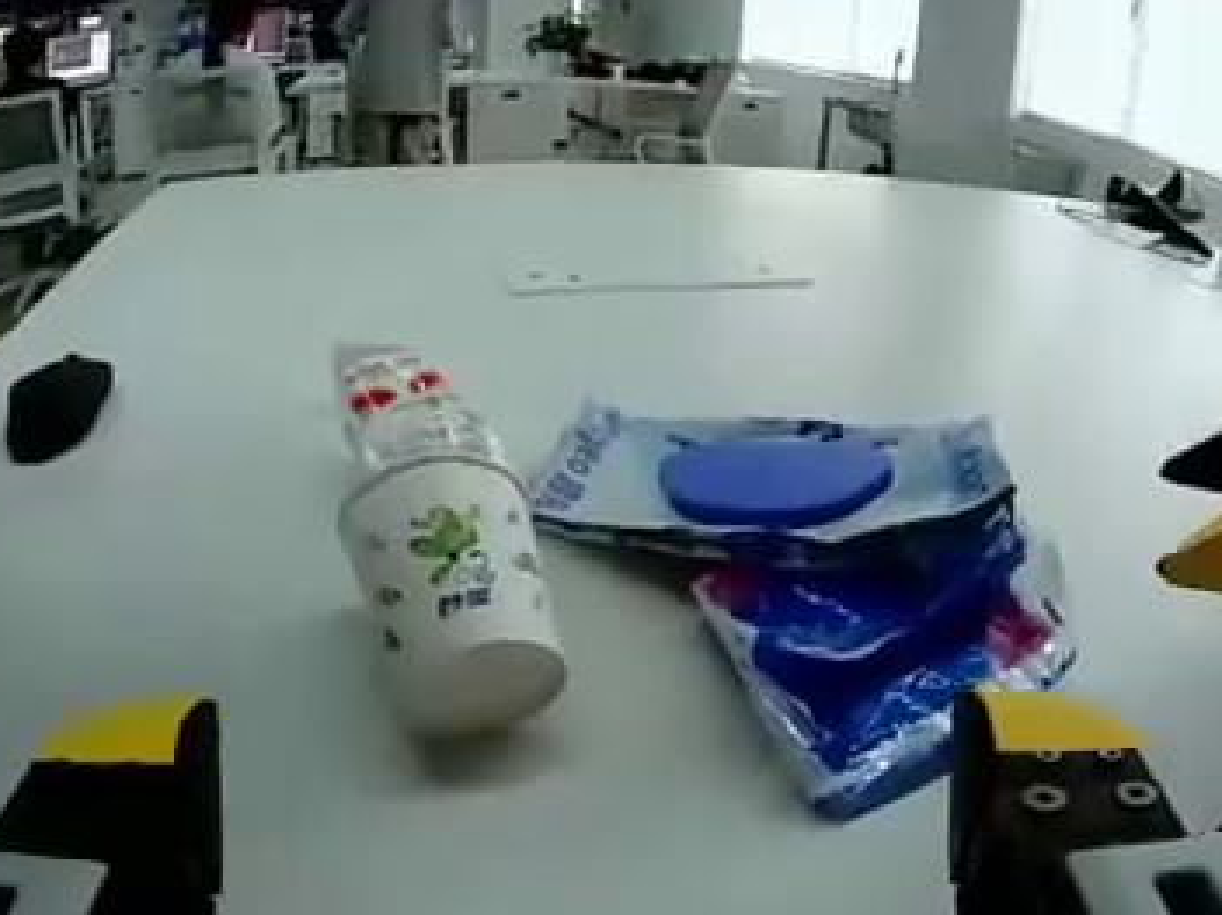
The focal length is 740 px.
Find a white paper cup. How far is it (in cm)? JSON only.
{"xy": [436, 534], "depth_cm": 22.7}
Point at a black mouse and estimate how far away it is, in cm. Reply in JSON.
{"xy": [57, 401], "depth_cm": 34.9}
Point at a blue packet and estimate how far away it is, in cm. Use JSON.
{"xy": [854, 662], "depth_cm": 22.3}
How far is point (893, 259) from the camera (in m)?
0.784
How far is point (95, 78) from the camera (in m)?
2.679
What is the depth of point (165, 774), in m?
0.074
